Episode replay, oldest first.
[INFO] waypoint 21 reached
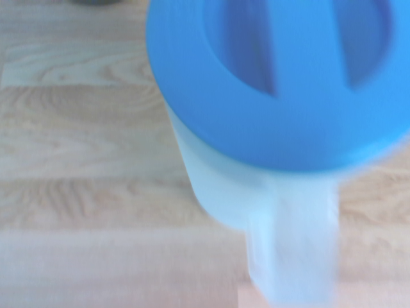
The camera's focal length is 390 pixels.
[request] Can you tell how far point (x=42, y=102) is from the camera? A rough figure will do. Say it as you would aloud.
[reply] forty-three centimetres
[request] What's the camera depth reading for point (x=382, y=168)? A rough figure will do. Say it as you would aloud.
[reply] forty-one centimetres
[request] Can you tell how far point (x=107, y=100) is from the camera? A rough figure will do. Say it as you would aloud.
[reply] forty-three centimetres
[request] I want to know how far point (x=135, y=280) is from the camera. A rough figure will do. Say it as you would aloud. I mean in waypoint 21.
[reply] thirty-seven centimetres
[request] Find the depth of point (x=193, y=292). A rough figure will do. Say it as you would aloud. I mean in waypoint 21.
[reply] thirty-seven centimetres
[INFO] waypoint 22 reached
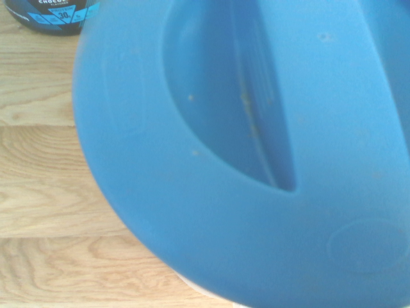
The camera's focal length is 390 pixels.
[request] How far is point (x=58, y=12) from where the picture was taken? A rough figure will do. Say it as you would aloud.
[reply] thirty-eight centimetres
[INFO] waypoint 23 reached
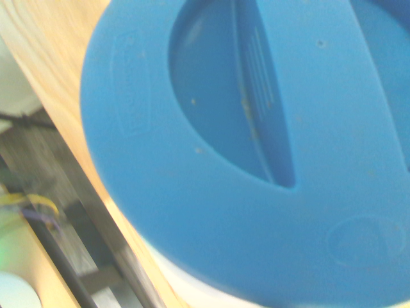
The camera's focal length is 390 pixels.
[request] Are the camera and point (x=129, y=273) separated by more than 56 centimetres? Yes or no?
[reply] yes
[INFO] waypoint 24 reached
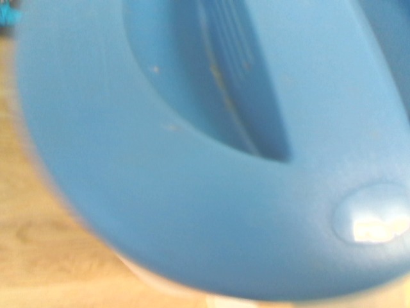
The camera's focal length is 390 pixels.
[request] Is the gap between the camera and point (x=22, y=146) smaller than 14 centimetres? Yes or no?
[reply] no
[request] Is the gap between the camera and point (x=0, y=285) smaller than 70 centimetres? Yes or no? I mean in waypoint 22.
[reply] yes
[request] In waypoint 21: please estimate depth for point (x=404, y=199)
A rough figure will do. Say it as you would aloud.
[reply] forty centimetres
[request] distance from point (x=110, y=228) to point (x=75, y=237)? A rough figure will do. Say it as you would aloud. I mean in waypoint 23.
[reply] thirteen centimetres
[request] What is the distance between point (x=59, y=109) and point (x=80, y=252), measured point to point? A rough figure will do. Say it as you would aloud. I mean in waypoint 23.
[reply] ninety-three centimetres
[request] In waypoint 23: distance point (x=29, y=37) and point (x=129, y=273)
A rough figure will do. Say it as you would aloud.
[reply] ninety-three centimetres
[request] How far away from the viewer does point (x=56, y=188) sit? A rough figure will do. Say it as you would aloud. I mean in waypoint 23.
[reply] one hundred thirty-four centimetres
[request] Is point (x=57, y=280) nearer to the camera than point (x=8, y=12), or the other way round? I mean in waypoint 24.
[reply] point (x=57, y=280)
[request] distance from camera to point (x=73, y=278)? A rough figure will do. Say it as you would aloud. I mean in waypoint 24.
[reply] thirty centimetres
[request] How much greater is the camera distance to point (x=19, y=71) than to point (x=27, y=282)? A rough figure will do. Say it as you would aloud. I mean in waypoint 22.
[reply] seven centimetres
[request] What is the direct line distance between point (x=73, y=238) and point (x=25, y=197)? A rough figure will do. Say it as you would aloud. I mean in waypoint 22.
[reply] six centimetres
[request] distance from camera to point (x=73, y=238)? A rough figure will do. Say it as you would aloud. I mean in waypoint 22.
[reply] thirty-three centimetres
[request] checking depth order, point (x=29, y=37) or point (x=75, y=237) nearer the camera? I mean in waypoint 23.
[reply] point (x=29, y=37)
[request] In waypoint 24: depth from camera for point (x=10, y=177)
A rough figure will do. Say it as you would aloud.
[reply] thirty-three centimetres
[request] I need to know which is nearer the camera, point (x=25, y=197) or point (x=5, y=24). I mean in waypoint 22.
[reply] point (x=25, y=197)
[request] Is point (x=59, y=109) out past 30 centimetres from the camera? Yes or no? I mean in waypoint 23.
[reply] yes
